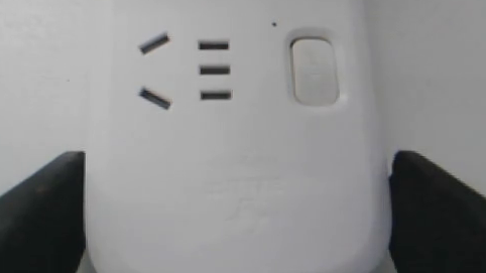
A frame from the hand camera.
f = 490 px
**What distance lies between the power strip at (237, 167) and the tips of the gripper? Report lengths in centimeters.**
1.2cm

